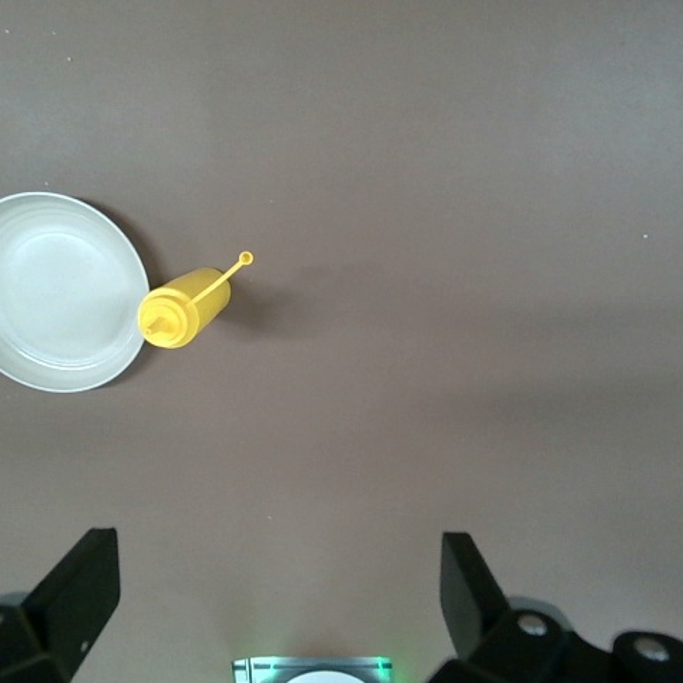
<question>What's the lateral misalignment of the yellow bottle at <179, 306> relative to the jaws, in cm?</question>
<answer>Approximately 9.1 centimetres to the left.</answer>
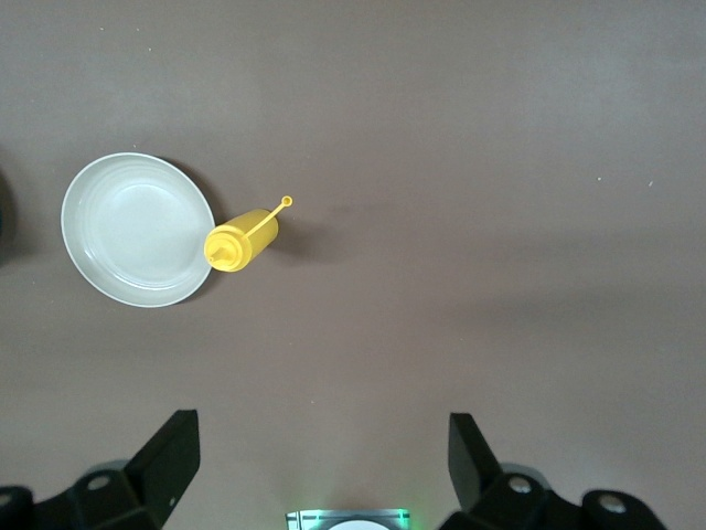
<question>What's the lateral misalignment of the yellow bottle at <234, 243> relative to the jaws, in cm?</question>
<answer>Approximately 10.3 centimetres to the left.</answer>
